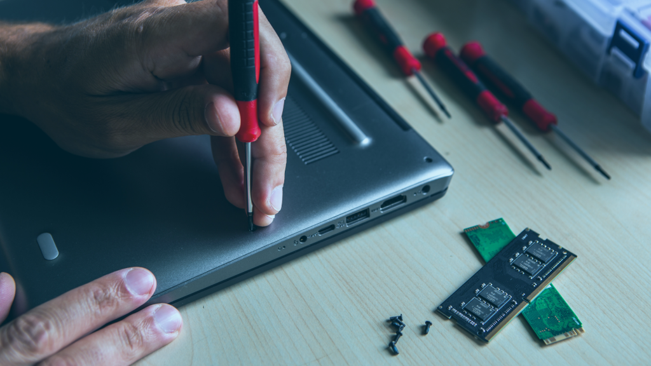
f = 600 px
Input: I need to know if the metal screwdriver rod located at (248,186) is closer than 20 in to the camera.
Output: yes
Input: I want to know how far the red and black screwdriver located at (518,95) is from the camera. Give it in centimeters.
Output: I'd estimate 40.0 cm.
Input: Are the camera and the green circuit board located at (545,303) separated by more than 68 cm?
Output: no
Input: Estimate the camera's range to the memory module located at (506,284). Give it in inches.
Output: Roughly 11.9 in from the viewpoint.
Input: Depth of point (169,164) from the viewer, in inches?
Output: The depth is 12.9 in.
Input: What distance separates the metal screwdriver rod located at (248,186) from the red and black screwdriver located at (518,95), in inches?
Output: Estimated: 8.1 in.
